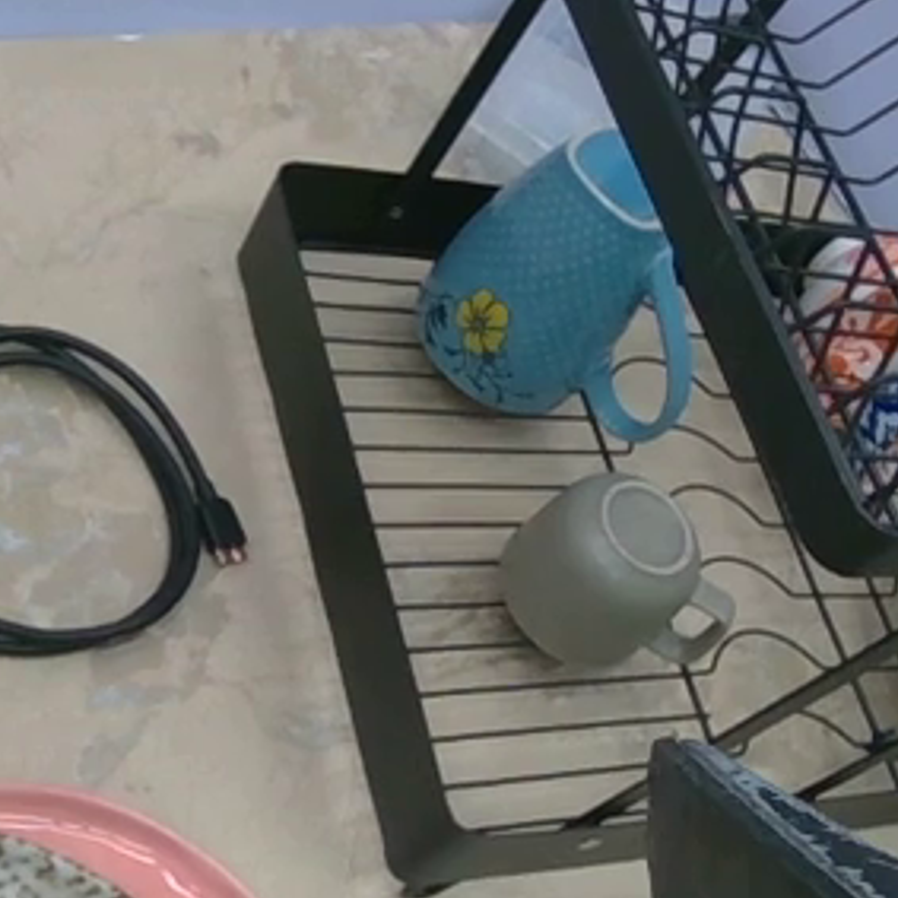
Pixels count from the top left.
The distance between the lens and the blue cup seen at (x=553, y=268) is 0.527 m.
A straight line from the small grey mug seen at (x=598, y=560) to the blue cup seen at (x=553, y=268) would be 0.116 m long.
From the image, the width of the small grey mug is estimated at 0.071 m.
